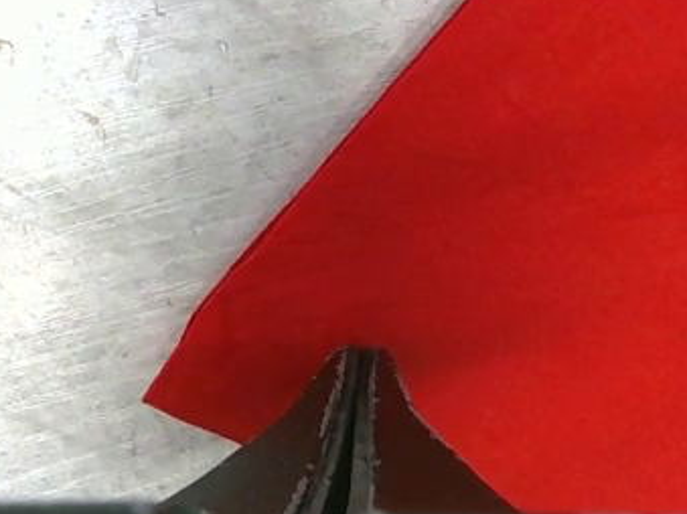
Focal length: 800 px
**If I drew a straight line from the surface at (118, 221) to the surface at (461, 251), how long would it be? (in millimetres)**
approximately 60 millimeters

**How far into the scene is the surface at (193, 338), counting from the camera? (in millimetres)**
approximately 143 millimeters

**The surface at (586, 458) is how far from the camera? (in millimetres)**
approximately 173 millimeters

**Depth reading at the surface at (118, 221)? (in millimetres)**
approximately 133 millimeters

